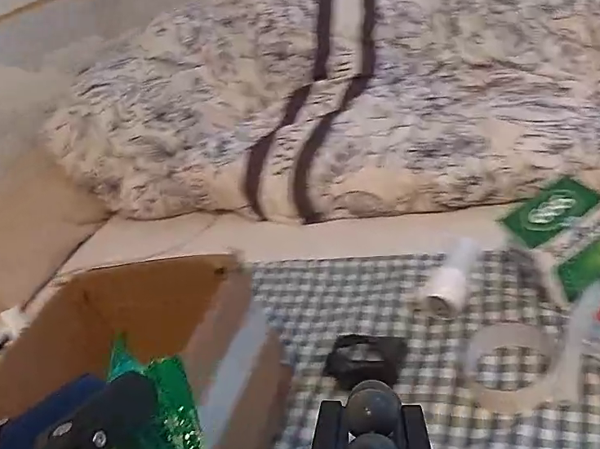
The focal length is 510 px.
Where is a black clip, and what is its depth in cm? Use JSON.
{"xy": [365, 356], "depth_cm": 43.3}
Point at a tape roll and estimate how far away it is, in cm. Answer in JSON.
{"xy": [511, 369], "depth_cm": 42.7}
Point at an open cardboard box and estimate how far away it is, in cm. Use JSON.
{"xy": [171, 326], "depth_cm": 46.7}
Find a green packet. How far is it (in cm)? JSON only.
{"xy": [171, 415], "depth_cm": 18.5}
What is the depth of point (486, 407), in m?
0.400
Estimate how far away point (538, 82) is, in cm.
72.3
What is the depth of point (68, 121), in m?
0.876
